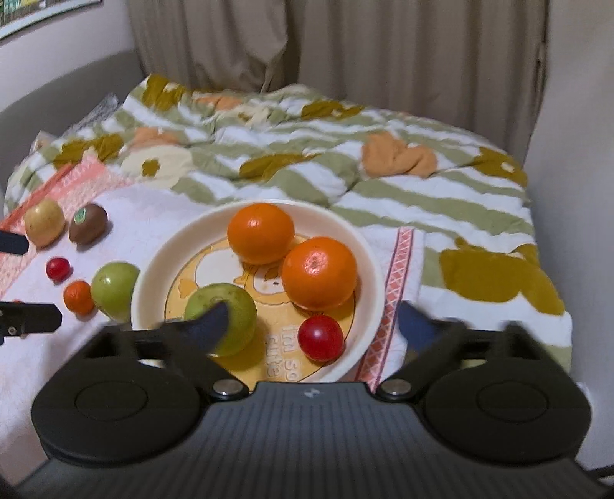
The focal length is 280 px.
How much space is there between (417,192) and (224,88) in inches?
45.49

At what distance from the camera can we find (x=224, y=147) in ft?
2.70

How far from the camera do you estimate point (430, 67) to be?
3.236 ft

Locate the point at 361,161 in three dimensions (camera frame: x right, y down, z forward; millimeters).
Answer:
(130, -191, 709)

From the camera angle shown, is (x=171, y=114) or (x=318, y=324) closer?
(x=318, y=324)

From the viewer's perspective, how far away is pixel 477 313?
0.33 m

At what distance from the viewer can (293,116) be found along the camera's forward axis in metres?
1.01

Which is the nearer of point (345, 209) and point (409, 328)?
point (409, 328)

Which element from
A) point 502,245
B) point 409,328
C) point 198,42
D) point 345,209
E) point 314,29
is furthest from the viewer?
point 198,42

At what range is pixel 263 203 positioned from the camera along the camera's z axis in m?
0.25

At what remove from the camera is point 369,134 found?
0.80 m

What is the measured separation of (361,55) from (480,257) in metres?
1.09

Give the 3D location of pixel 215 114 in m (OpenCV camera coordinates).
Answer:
(-0.367, -0.470, 0.992)

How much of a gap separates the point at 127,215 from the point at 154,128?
76.2cm

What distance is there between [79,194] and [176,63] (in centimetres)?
134.8

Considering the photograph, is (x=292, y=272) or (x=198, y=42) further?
(x=198, y=42)

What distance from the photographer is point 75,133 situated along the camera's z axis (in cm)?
87.8

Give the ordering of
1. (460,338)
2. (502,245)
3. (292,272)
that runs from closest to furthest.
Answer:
1. (460,338)
2. (292,272)
3. (502,245)

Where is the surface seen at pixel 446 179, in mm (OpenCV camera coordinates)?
(358, -151, 690)

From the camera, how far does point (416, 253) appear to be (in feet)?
0.89

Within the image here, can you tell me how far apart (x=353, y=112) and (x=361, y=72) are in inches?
11.16

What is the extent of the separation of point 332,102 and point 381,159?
0.51 metres

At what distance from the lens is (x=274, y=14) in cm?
95.6
